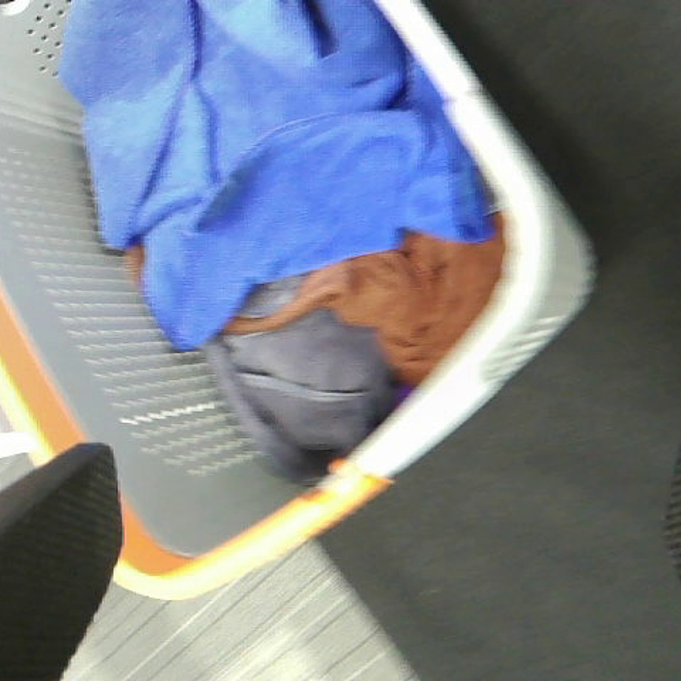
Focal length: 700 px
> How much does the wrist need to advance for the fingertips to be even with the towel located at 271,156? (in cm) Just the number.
31.0
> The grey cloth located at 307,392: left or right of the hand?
left
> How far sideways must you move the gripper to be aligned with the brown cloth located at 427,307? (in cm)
2.2 right
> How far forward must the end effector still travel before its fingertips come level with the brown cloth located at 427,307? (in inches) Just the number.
10.5
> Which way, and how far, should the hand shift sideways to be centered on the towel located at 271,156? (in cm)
6.7 left
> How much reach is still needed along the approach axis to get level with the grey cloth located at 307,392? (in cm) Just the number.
27.0
